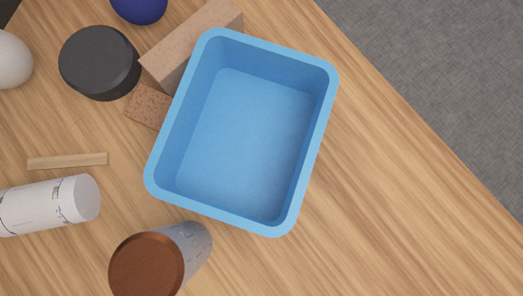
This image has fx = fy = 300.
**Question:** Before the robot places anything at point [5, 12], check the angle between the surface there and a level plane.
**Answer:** about 90°

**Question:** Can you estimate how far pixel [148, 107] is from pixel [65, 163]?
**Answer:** about 115 millimetres

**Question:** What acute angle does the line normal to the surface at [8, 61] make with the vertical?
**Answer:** about 63°

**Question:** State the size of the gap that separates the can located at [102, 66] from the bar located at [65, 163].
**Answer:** about 62 millimetres

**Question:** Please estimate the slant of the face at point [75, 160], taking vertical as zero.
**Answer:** about 90°

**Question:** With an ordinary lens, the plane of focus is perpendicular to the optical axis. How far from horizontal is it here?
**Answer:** about 10°

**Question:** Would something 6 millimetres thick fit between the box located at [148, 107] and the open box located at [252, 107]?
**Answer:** yes

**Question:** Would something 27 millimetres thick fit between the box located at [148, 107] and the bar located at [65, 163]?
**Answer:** yes

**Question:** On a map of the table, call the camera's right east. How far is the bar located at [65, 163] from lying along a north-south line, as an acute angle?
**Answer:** about 83°

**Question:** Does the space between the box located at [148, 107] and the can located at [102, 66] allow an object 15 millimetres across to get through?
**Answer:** no

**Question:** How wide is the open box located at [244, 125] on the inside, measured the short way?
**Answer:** about 126 millimetres

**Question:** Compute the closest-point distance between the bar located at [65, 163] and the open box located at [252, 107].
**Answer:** about 74 millimetres

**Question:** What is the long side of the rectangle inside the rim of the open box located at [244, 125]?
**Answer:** about 158 millimetres

